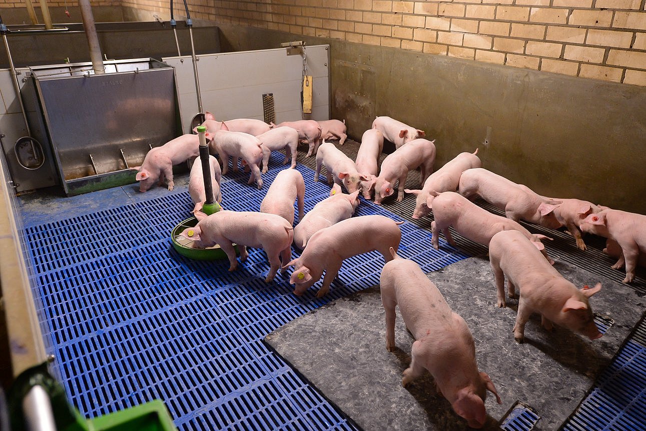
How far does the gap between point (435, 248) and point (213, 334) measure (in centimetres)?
217

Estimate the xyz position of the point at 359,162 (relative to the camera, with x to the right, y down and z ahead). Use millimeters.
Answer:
(432, -621, 5512)

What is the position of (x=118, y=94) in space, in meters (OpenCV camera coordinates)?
(-2.45, -1.44, 5.58)

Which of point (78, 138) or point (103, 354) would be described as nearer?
point (103, 354)

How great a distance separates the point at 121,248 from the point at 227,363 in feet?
6.51

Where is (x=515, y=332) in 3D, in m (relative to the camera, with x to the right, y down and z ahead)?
(1.30, 0.78, 3.14)

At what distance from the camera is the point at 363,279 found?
388cm

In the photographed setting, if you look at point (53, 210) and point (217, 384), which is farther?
point (53, 210)

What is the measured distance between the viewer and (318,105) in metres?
7.54

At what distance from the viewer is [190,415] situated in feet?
8.66

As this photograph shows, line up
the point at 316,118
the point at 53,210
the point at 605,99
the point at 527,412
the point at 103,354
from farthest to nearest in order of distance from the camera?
the point at 316,118, the point at 53,210, the point at 605,99, the point at 103,354, the point at 527,412

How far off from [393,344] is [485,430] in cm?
74

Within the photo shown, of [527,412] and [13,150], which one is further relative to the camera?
[13,150]

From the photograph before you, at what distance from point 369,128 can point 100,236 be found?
410 cm

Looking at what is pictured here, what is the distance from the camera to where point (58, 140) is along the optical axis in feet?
17.7

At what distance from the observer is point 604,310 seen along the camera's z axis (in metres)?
3.40

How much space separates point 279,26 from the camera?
834cm

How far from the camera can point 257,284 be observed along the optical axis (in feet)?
12.6

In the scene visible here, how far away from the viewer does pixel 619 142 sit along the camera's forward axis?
161 inches

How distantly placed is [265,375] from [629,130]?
3.61 metres

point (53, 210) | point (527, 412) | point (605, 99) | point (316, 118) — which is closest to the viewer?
point (527, 412)

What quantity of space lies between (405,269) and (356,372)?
28.1 inches

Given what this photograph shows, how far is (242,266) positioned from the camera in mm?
4102
